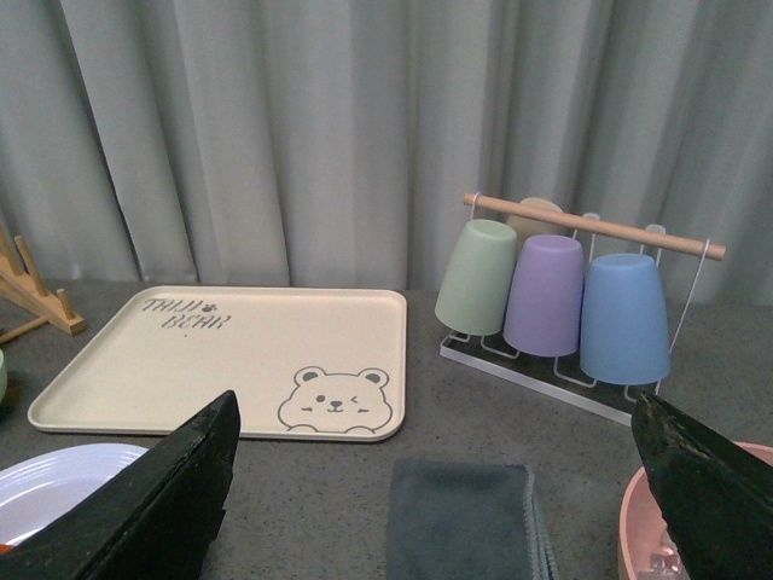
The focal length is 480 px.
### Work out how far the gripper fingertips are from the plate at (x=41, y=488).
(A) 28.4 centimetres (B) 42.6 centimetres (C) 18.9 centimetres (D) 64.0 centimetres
B

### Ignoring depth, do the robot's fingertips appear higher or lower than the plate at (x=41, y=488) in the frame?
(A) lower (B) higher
B

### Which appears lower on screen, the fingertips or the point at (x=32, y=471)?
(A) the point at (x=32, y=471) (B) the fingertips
A

